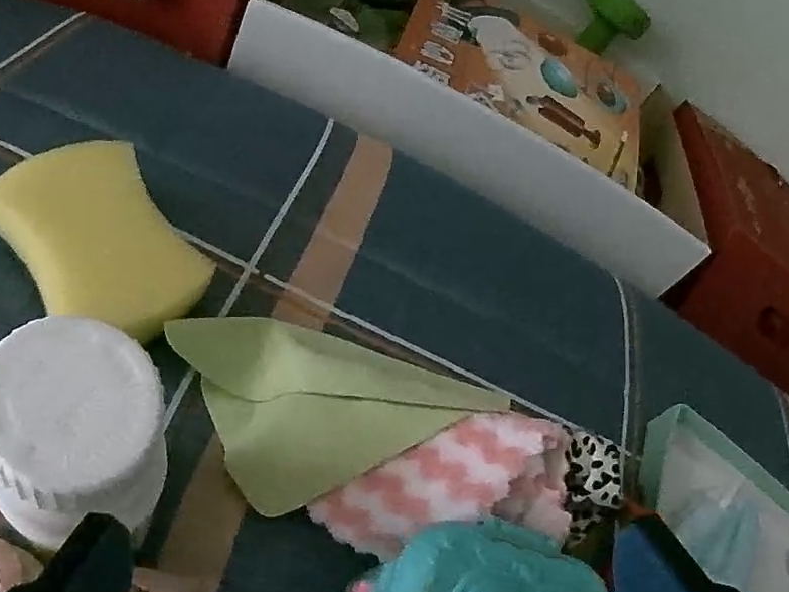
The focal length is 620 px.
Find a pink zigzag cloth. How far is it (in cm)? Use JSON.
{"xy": [442, 478], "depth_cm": 21.4}
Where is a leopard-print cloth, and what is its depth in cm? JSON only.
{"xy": [592, 467], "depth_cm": 21.7}
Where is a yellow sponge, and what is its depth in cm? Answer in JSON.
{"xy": [96, 236], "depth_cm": 23.0}
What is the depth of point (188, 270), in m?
0.244
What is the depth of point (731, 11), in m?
0.526
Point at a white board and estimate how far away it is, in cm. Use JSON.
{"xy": [461, 140], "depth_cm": 41.0}
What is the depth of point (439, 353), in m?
0.312
